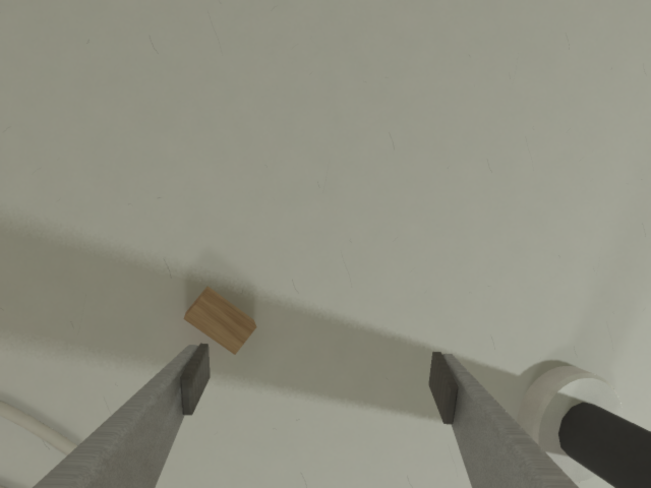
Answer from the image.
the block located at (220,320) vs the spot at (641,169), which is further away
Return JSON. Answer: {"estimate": "spot at (641,169)"}
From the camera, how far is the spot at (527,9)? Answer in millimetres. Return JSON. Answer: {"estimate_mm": 317}
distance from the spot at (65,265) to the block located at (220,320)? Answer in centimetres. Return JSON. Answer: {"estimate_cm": 9.6}
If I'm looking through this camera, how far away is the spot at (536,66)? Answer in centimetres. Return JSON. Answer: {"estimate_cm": 32.1}
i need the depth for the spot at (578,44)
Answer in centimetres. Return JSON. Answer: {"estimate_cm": 33.0}
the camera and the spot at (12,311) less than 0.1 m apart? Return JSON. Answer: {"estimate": false}
